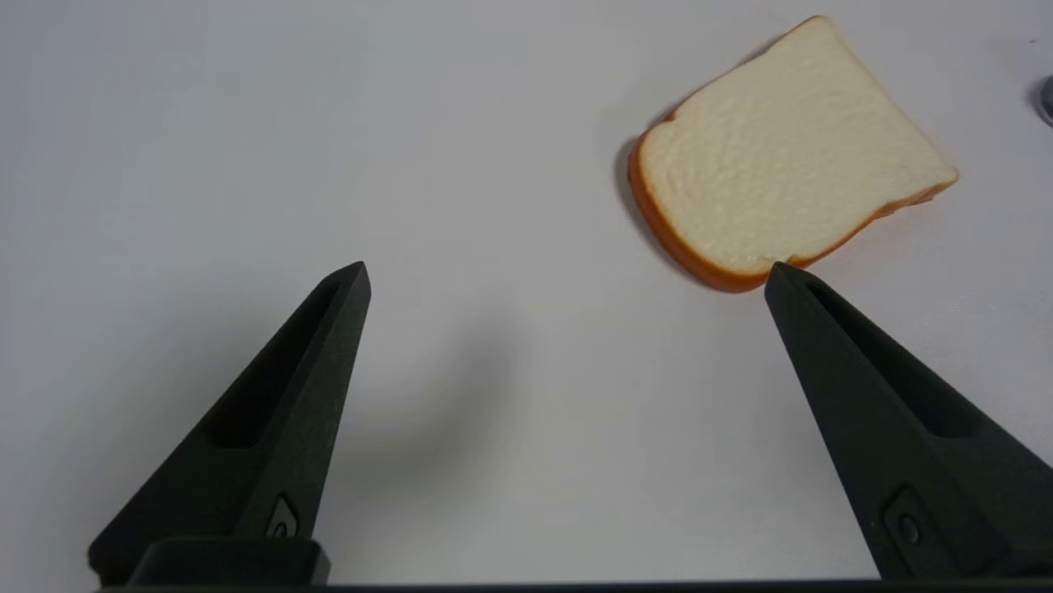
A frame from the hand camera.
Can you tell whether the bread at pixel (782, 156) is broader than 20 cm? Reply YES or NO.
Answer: NO
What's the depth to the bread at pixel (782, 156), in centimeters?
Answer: 26.0 cm
